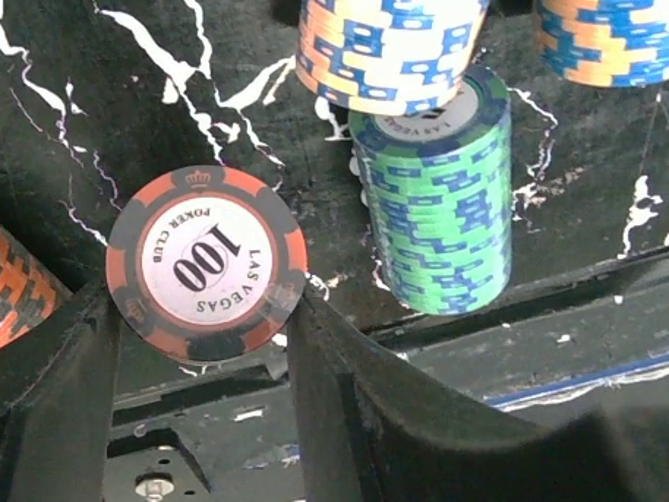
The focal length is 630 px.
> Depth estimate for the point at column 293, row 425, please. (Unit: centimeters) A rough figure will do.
approximately 32 centimeters
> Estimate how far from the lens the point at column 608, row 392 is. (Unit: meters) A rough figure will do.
approximately 0.36 meters
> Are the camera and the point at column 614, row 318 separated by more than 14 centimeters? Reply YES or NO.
YES
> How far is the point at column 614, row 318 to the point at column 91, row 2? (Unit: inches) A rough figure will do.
approximately 11 inches
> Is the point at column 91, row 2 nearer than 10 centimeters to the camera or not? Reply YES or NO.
NO
